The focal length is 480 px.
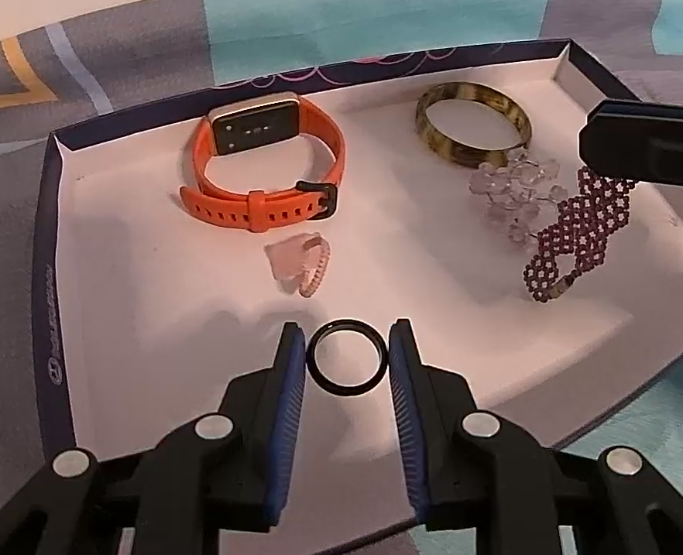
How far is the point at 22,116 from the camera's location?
22.8 centimetres

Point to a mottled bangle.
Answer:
(473, 125)

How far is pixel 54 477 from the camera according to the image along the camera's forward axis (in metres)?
0.065

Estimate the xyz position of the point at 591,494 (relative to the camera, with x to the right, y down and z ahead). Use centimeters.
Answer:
(4.2, 3.9, 6.8)

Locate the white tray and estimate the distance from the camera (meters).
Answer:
(154, 336), 0.162 meters

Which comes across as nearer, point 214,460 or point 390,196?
point 214,460

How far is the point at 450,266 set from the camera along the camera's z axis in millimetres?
186

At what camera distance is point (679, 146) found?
0.325 ft

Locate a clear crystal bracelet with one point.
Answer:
[518, 196]

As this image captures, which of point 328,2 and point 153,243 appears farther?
point 328,2

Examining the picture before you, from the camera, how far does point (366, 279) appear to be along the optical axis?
181 mm

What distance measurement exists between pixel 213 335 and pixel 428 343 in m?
0.076

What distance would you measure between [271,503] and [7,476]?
4.83 inches

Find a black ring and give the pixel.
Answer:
(345, 357)

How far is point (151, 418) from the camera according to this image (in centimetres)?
14.5

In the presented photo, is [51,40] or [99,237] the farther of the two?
[51,40]

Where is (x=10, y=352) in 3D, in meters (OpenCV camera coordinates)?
(-0.128, 0.034, 0.151)

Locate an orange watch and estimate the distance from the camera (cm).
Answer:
(262, 173), 20.6 cm

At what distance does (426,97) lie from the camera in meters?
0.231

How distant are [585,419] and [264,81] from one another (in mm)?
195

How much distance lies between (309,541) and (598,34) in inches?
16.73

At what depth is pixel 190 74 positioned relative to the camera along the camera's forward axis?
0.254 metres
